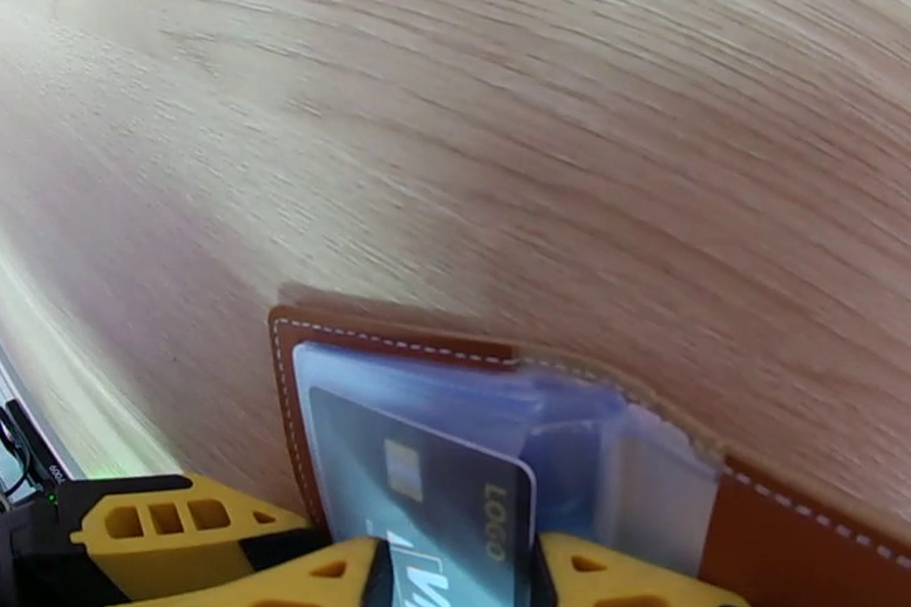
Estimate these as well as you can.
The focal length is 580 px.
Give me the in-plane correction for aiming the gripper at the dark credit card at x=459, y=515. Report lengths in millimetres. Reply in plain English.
Roughly 1 millimeter to the left and 4 millimeters up.
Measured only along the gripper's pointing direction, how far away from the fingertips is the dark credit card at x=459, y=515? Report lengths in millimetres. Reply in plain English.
Around 7 millimeters forward.
